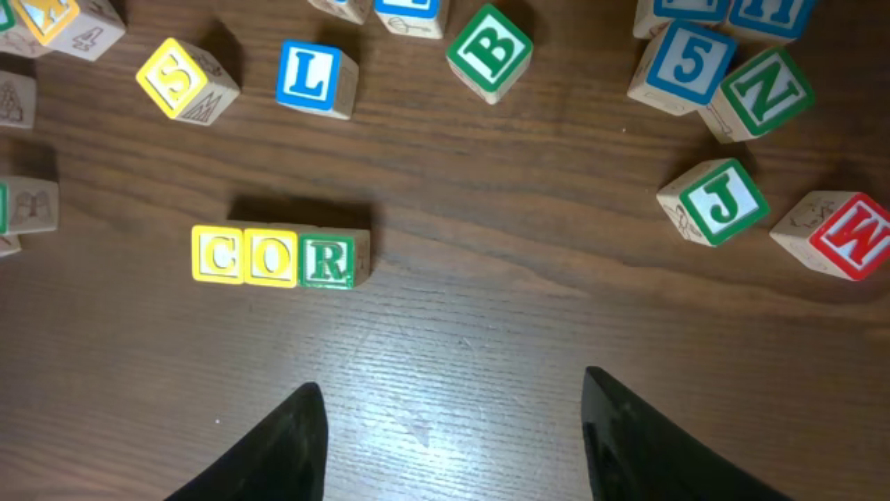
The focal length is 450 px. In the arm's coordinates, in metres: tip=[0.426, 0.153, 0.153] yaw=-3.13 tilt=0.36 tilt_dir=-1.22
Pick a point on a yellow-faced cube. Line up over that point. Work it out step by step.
Yellow-faced cube: pixel (184, 78)
Spot straight below the gripper: (477, 286)
Error right in the picture ≈ -0.148 m
Error up in the picture ≈ 0.108 m
Picture right, in the arm's axes = (cos(yaw), sin(yaw)) = (cos(-3.13), sin(-3.13)) = (-1.000, -0.012)
Picture up, in the arm's axes = (-sin(yaw), cos(yaw)) = (0.012, -1.000)
Move = error right · picture right + error up · picture up = -0.148 · (-1.000, -0.012) + 0.108 · (0.012, -1.000) = (0.149, -0.106) m
New position = tip + move = (0.426, 0.153) + (0.149, -0.106) = (0.575, 0.047) m
Distance to move = √(0.149² + (-0.106)²) = 0.183 m
Lined up already (within 0.02 m)? 0.183 ≥ 0.02, so no
